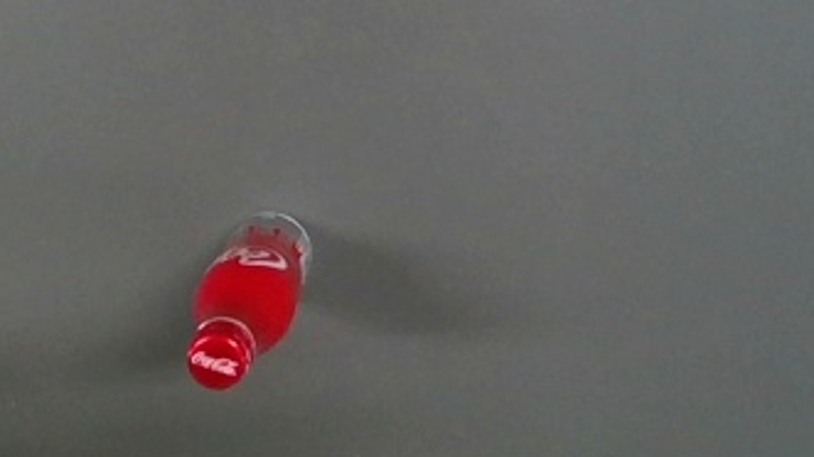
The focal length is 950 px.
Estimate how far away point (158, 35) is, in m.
0.578
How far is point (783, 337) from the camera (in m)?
0.600
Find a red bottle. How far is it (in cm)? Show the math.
Position in the image: (252, 291)
Opposite edges: (202, 279), (290, 323)
Size in the image = √((290 − 202)² + (323 − 279)²) = 98 px
Real size ≈ 5.1 cm
Distance = focal length × real size ÷ size in the image = 950 × 5.1 ÷ 98 = 49.4 cm
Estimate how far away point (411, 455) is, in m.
0.618
